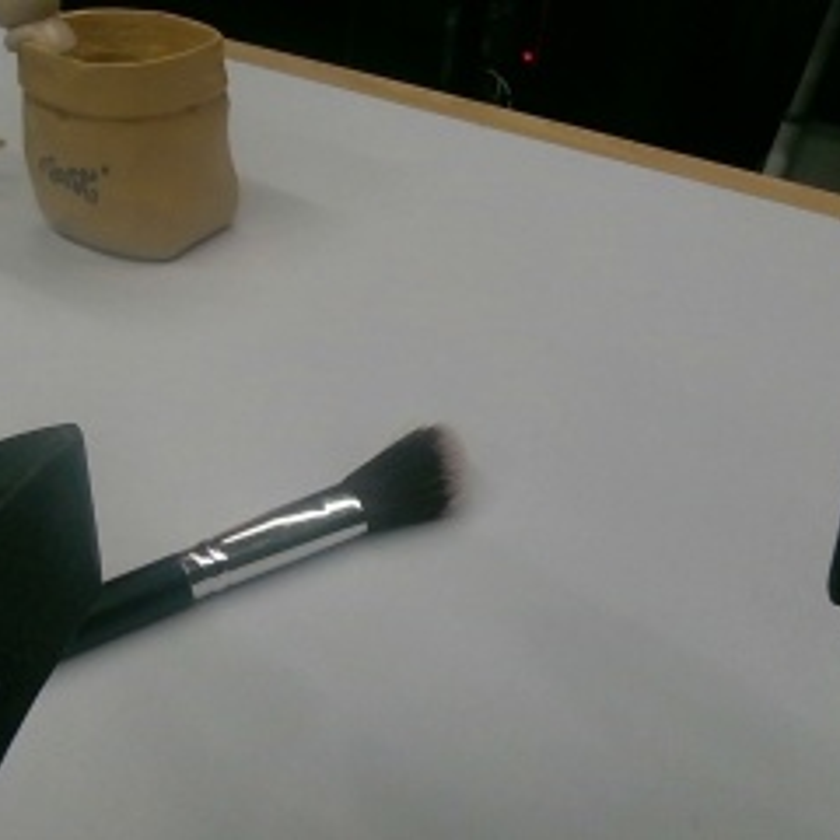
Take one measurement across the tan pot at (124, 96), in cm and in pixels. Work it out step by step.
Physical size ≈ 7.8 cm
Edge pixels: (24, 143), (227, 125)
Size in pixels = sqrt((227 - 24)^2 + (143 - 125)^2) = 204 px
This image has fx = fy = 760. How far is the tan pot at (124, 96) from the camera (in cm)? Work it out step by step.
Distance = focal length * physical size / size in pixels = 760 * 7.8 / 204 = 29.1 cm
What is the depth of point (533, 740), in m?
0.159
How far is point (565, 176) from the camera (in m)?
0.394
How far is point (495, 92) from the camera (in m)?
1.902
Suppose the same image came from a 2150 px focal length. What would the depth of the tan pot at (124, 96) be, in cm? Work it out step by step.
Distance = focal length * physical size / size in pixels = 2150 * 7.8 / 204 = 82.2 cm
